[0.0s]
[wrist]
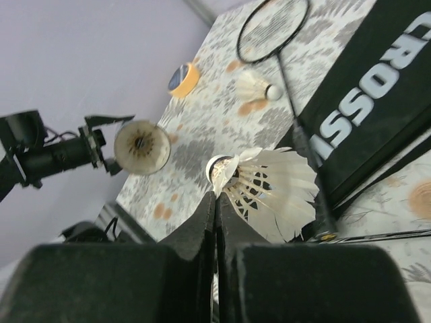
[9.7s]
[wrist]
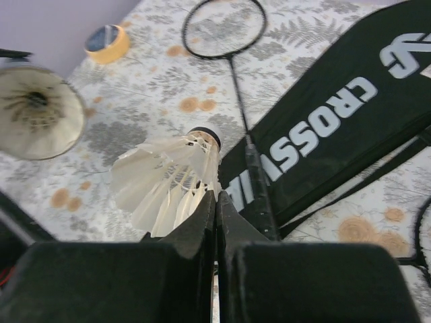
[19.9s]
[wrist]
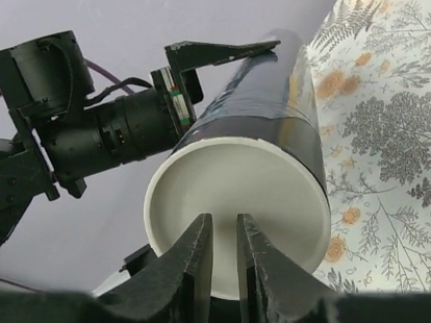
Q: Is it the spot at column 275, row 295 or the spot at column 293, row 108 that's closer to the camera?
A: That's the spot at column 275, row 295.
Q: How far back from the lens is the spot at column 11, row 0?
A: 0.565m.
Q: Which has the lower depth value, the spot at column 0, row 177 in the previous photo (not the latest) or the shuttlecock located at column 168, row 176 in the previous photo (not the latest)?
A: It looks like the shuttlecock located at column 168, row 176 in the previous photo (not the latest) is nearer.
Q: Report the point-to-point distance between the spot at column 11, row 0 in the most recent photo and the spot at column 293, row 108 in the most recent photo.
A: Somewhere around 0.532m.
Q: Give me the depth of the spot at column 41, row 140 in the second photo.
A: Close to 0.202m.
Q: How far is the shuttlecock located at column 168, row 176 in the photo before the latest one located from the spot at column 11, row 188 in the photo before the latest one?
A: That's roughly 0.548m.
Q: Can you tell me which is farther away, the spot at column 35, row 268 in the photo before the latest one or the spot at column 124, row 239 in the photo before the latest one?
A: The spot at column 124, row 239 in the photo before the latest one is deeper.
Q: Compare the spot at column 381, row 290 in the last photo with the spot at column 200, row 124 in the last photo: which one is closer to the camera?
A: the spot at column 200, row 124 in the last photo
